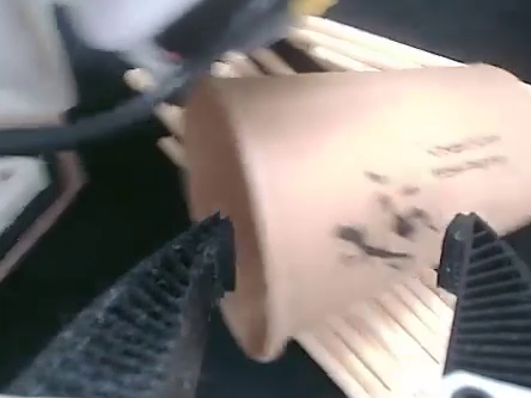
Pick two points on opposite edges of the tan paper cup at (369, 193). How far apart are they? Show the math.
True size ~ 5.3 cm
Edge pixels: (307, 75), (412, 272)
Size in the image = sqrt((412 - 307)**2 + (272 - 75)**2) = 223 px
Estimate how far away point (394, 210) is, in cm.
11.9
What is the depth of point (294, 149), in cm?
11.2
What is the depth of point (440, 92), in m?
0.138
